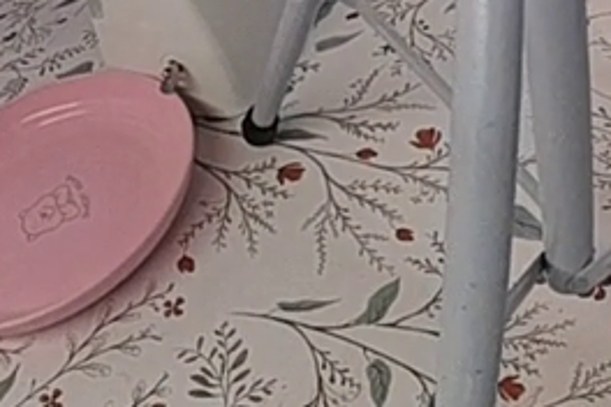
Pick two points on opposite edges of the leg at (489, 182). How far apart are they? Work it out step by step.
Physical span ≈ 1.2 cm
Opposite edges: (449, 181), (513, 184)
Span in the image = √((513 − 449)² + (184 − 181)²) = 64 px
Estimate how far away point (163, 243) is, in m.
0.407
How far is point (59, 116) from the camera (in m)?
0.486
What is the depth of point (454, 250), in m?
0.147
